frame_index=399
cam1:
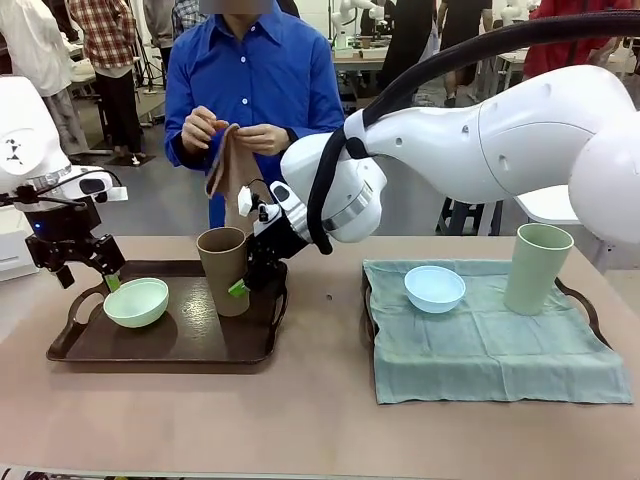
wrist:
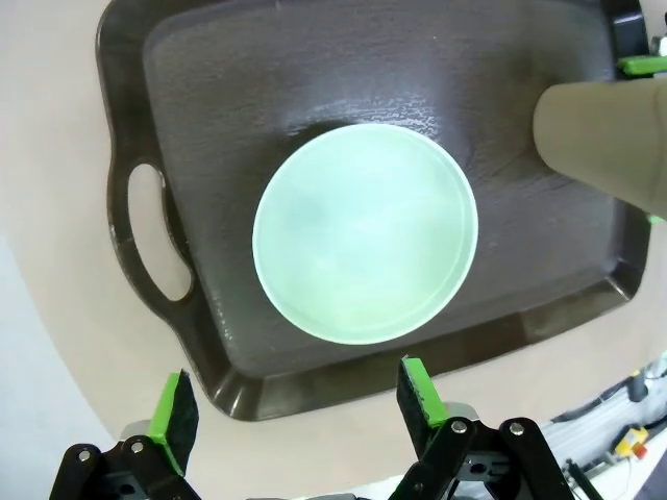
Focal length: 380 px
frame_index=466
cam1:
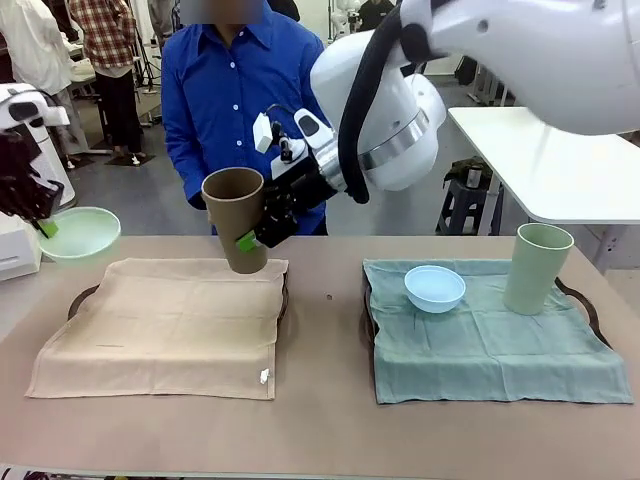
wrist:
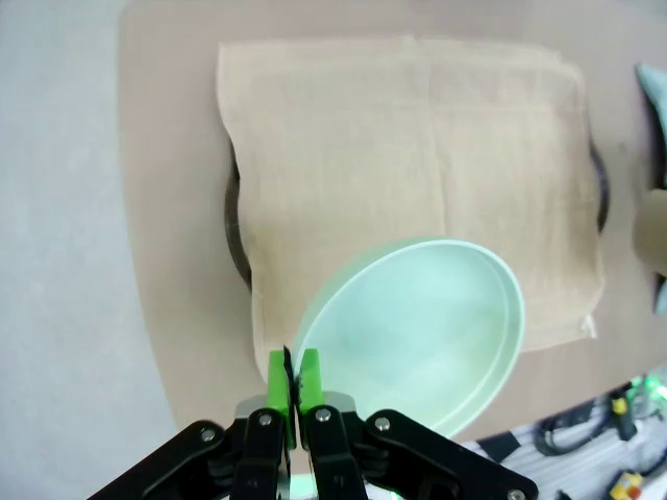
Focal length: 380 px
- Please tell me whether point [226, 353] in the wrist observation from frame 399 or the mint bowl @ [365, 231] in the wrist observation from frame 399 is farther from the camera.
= point [226, 353] in the wrist observation from frame 399
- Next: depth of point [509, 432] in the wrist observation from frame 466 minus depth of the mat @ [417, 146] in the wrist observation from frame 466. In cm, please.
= 22.2
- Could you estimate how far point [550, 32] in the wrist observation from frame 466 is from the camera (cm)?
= 35.1
